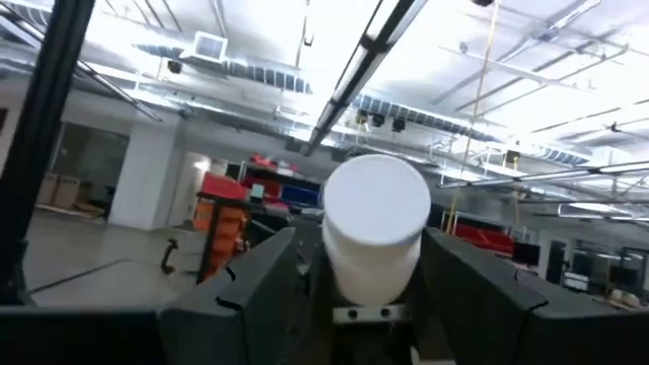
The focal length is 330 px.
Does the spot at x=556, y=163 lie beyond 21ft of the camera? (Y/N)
N.
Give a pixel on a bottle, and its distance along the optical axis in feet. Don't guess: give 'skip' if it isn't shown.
x=375, y=238, 0.3ft
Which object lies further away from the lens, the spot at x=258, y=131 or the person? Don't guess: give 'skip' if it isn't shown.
skip
